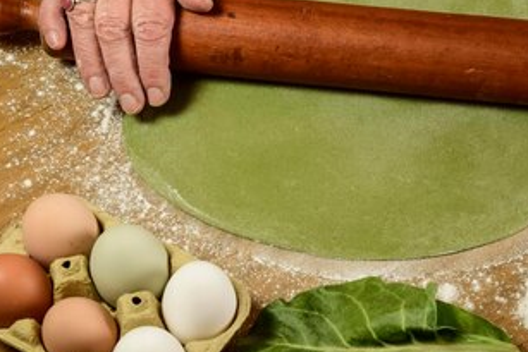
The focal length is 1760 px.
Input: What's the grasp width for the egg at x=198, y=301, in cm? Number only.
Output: 4.4
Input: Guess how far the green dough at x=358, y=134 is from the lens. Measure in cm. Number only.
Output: 122.8
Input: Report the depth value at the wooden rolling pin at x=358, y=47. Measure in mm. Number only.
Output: 1201
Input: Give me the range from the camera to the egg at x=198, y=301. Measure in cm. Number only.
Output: 107.2
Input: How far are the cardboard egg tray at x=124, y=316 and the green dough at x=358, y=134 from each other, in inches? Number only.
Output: 9.4
